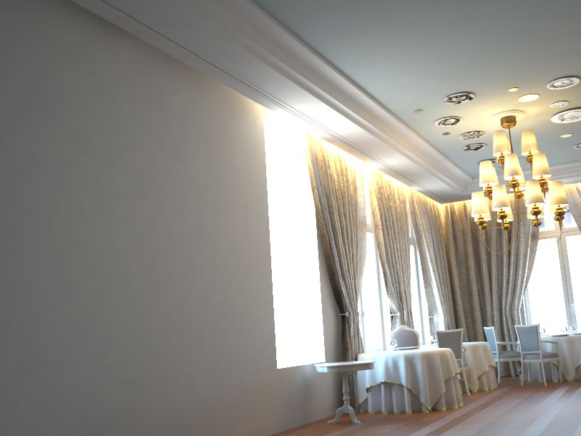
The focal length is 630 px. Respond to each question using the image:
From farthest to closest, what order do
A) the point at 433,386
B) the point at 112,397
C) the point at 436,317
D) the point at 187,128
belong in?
the point at 436,317 > the point at 433,386 > the point at 187,128 > the point at 112,397

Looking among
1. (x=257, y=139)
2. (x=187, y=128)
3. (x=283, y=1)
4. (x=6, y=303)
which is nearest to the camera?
(x=6, y=303)

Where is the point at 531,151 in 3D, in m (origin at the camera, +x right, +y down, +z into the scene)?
(3.70, -1.02, 9.69)

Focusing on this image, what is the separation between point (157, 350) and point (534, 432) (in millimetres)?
3985

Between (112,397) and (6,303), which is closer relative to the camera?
(6,303)

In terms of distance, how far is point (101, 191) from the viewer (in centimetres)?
573

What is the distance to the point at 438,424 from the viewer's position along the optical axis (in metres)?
7.54

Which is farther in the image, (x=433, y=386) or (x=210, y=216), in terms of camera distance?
(x=433, y=386)

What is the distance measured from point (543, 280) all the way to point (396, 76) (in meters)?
14.4

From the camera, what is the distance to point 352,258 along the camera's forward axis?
1007cm

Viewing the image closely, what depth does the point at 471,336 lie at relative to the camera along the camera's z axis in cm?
1453

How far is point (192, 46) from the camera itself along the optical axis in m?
6.39

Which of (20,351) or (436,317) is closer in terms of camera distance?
(20,351)

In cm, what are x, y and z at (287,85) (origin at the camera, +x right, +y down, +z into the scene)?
(-4, -155, 750)

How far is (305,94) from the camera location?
25.6 feet

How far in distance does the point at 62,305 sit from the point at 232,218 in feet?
8.96

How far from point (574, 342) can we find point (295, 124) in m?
7.00

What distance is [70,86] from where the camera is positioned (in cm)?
560

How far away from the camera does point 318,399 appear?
28.7 feet

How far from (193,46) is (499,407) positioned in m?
6.28

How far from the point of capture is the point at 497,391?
10713mm

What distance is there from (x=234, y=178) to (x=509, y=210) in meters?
4.79

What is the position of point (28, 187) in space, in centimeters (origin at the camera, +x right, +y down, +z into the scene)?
(-206, -24, 506)
